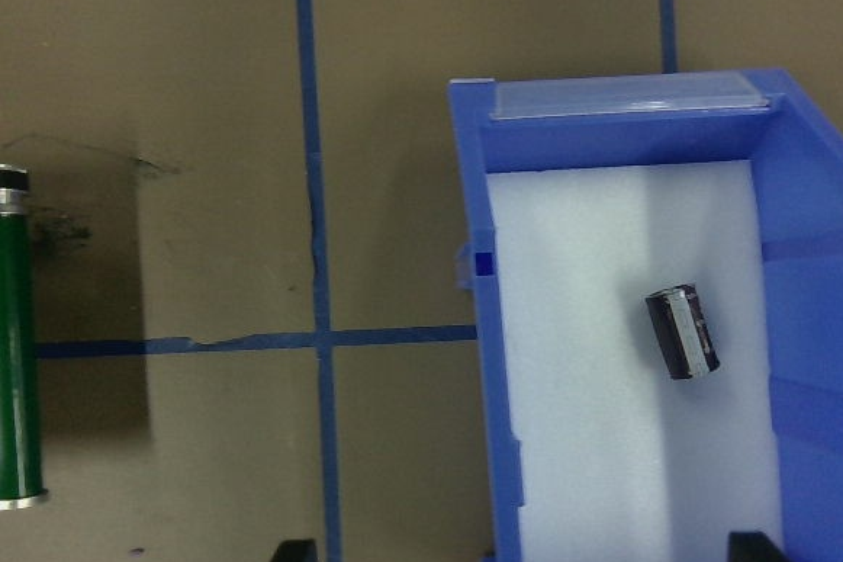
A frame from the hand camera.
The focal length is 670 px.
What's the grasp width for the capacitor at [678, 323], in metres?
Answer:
0.033 m
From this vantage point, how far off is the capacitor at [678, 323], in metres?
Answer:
0.424 m
